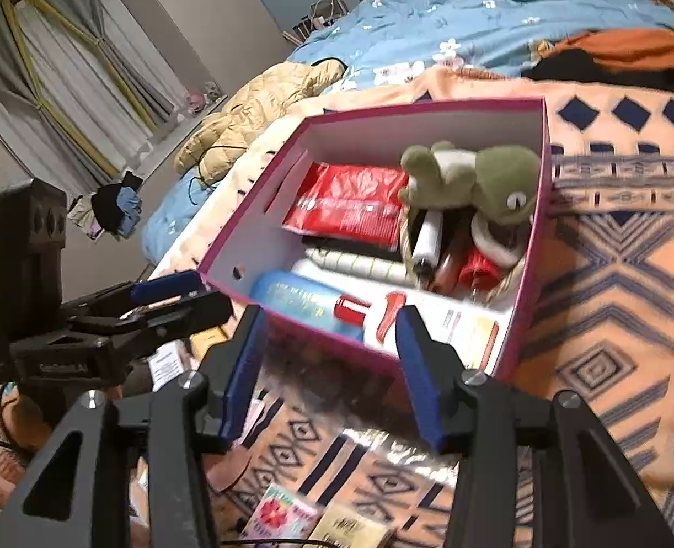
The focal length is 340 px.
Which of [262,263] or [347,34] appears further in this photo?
[347,34]

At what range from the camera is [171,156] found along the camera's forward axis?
6.723 ft

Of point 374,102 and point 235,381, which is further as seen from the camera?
point 374,102

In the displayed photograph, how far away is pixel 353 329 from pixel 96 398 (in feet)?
0.786

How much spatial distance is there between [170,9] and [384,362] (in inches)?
104.28

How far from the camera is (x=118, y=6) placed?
5.228ft

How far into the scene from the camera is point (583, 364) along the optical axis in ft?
0.684

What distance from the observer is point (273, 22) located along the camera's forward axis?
227.9cm

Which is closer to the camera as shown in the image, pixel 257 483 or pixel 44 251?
pixel 44 251

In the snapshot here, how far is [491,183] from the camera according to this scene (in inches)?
9.53

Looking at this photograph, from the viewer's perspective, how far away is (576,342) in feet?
0.721

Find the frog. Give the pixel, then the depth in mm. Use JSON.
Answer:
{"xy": [481, 184], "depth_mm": 246}

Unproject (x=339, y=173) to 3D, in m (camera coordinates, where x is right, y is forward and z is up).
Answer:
(0.003, 0.406, 0.124)

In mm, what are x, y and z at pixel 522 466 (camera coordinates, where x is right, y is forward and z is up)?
(135, 194, -147)

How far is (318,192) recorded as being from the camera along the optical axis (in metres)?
0.406

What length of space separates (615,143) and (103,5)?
3.061 metres

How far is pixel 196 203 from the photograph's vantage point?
98.4 cm

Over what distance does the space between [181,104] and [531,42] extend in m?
2.636
